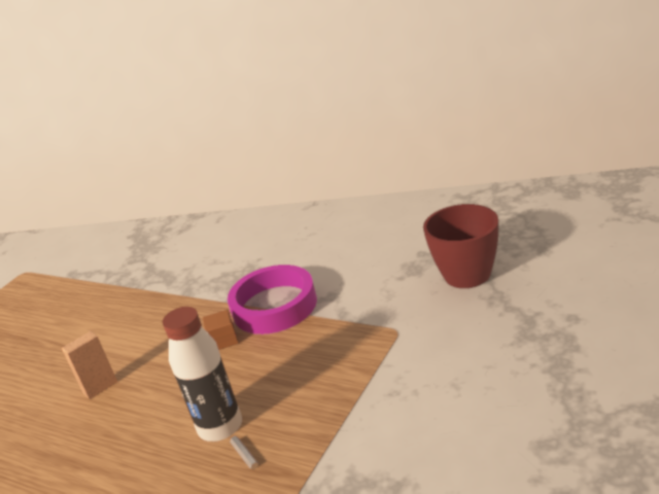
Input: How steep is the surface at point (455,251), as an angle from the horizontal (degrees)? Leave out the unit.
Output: 84
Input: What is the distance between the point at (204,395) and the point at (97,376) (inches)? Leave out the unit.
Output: 6.6
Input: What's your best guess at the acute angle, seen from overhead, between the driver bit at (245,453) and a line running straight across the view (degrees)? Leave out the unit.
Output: 58
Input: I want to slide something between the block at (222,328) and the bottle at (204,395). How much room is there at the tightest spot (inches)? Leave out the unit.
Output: 3.5
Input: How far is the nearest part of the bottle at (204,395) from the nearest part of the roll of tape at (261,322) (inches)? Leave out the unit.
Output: 4.2
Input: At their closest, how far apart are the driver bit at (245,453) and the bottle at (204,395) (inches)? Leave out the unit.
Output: 0.4
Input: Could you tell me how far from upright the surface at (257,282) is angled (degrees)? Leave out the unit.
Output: 0
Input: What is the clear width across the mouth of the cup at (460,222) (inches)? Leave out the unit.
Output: 2.7
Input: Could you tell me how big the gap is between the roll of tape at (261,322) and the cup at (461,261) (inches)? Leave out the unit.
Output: 5.1
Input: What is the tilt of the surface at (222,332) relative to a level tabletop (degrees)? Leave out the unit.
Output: 89
